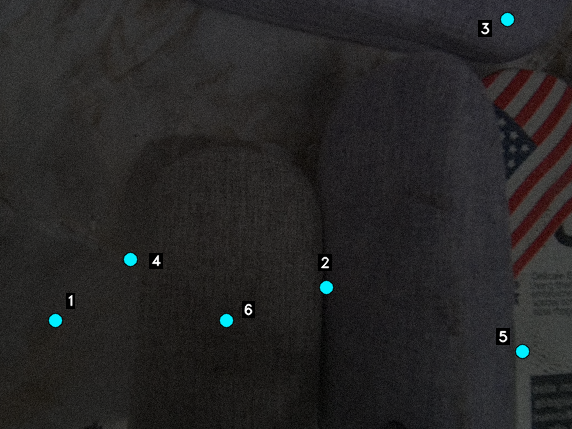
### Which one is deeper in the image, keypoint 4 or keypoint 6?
keypoint 4

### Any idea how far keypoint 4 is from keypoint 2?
approximately 2.8 inches

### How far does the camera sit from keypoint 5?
approximately 5.0 inches

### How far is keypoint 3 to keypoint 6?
approximately 5.1 inches

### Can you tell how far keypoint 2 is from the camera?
approximately 4.7 inches

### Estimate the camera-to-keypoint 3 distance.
approximately 5.3 inches

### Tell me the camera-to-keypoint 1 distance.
approximately 4.9 inches

